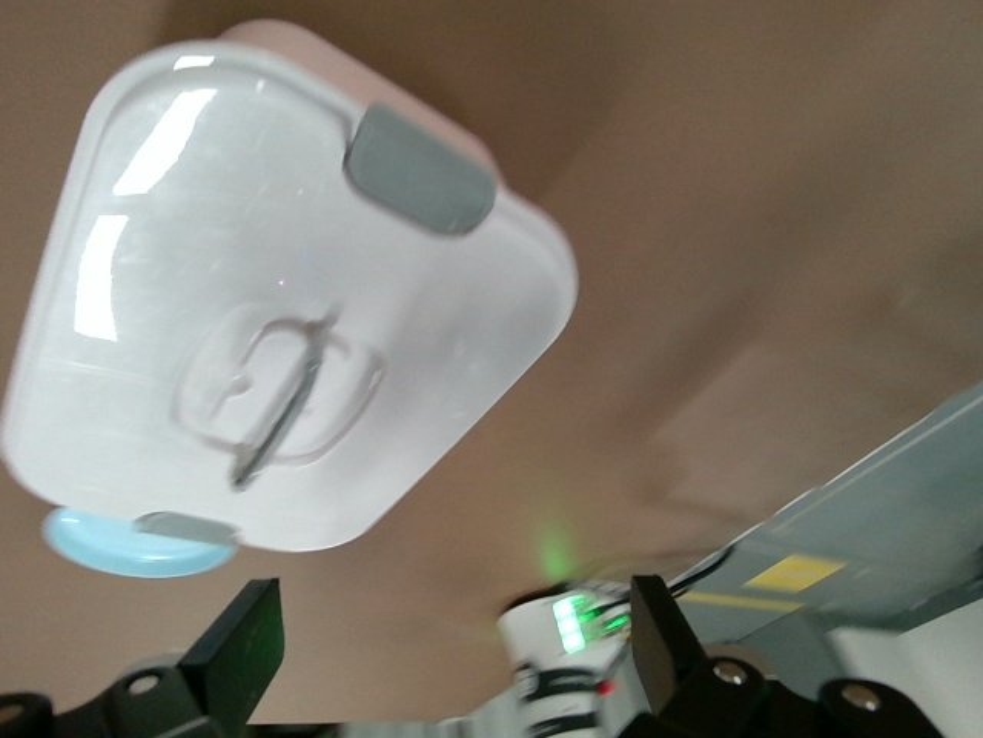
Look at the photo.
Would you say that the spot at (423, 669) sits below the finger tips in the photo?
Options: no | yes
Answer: yes
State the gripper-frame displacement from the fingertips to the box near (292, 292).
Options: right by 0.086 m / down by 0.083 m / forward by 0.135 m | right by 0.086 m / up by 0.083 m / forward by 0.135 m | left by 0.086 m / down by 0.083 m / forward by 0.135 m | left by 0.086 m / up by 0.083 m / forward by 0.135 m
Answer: left by 0.086 m / up by 0.083 m / forward by 0.135 m
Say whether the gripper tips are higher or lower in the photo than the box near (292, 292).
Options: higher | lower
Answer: lower
